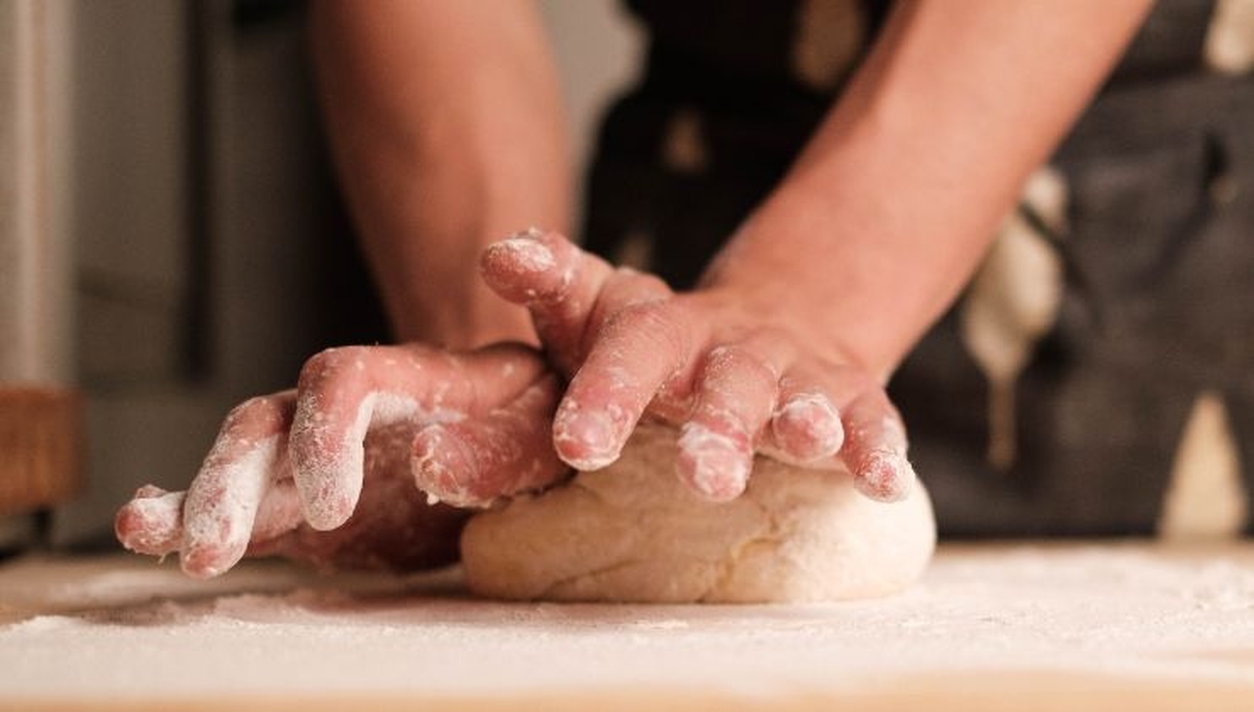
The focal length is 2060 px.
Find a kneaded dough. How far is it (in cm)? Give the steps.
Location: (699, 536)
Edges: (461, 539), (932, 536)
Apparent size = √((932 - 461)² + (539 - 536)²) = 471 px
Physical size ≈ 12.5 cm
Depth = focal length · physical size / apparent size = 2060 · 12.5 / 471 = 54.7 cm
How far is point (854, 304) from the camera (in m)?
0.576
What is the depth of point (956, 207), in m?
0.603
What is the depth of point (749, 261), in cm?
57.7
